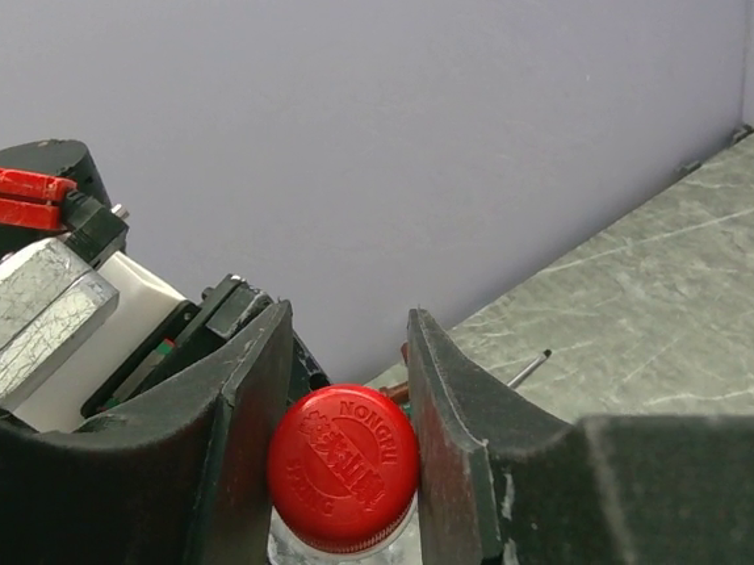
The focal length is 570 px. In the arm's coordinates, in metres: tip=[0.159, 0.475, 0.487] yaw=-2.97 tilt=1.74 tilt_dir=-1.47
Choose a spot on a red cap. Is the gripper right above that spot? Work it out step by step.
Red cap: at (343, 450)
Where the gripper would land: below the image
Gap right in the image ≈ 0.005 m
Gap up in the image ≈ -0.045 m (as if seen from straight overhead; perspective puts the point's pixel above the landing spot)
Image right, in the arm's axes = (cos(yaw), sin(yaw)) = (cos(-2.97), sin(-2.97)) = (-0.985, -0.171)
Image up, in the arm's axes = (-sin(yaw), cos(yaw)) = (0.171, -0.985)
Move = gap right · image right + gap up · image up = 0.005 · (-0.985, -0.171) + (-0.045) · (0.171, -0.985) = (-0.013, 0.043) m
Target = tip + move = (0.159, 0.475) + (-0.013, 0.043) = (0.146, 0.518) m
Length of the move = √((-0.013)² + 0.043²) = 0.045 m
Lined up (within 0.02 m)? 0.045 ≥ 0.02, so no
